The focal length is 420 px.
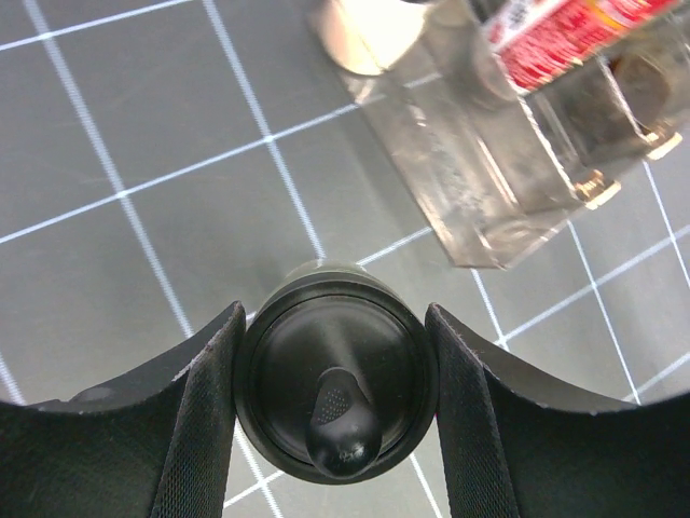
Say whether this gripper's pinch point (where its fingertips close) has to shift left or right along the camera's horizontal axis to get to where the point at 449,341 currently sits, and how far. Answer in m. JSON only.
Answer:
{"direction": "right", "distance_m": 0.031}

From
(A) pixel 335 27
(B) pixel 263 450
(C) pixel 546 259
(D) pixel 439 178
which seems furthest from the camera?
(C) pixel 546 259

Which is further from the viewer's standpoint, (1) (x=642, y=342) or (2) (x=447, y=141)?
(1) (x=642, y=342)

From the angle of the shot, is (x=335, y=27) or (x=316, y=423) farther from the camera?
(x=335, y=27)

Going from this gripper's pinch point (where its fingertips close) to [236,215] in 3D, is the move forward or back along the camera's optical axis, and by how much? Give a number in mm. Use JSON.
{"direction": "forward", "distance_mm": 143}

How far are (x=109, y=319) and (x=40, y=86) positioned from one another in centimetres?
15.2

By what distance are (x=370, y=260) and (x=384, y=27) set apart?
154 millimetres

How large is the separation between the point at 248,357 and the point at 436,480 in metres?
0.272

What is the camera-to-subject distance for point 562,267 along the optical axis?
36.4 centimetres

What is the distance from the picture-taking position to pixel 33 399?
0.841ft

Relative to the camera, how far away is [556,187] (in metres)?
0.302

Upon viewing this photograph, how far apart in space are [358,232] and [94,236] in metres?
0.176

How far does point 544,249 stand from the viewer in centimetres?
36.0

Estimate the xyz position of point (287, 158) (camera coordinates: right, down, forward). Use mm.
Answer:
(-42, -74, 302)

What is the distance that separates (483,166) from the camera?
34.4 cm

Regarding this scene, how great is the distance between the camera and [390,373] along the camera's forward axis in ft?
0.388

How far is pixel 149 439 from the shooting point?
2.71 inches

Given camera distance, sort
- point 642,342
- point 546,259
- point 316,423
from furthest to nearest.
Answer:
point 642,342 > point 546,259 > point 316,423

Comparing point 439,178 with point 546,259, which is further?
point 546,259

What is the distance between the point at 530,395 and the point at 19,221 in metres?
0.301

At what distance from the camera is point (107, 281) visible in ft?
0.883

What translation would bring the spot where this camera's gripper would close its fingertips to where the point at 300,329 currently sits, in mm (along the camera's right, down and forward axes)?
(-9, 1, -33)

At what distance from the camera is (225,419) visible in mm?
115

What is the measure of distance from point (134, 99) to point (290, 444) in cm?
25.6

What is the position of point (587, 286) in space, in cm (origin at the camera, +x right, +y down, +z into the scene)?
(21.2, 2.2, 37.0)

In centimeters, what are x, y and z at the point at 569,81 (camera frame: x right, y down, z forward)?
(18.1, -14.5, 33.8)

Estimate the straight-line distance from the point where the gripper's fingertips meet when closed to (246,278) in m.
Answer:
0.158
